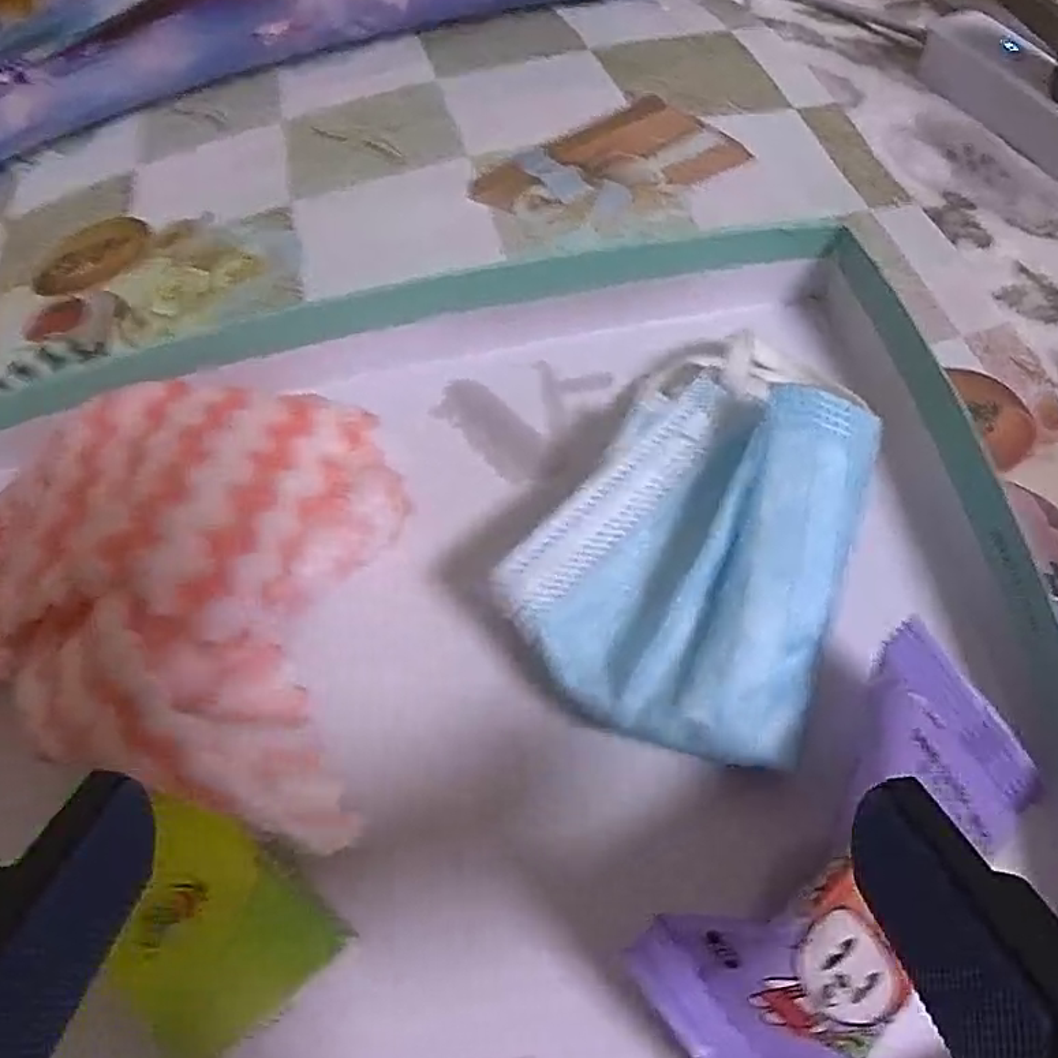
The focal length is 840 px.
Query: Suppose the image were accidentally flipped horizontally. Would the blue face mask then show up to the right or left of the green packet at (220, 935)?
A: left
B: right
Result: A
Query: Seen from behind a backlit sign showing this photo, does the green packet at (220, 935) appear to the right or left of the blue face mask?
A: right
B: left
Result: A
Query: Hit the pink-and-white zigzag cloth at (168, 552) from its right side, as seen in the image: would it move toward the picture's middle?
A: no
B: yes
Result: A
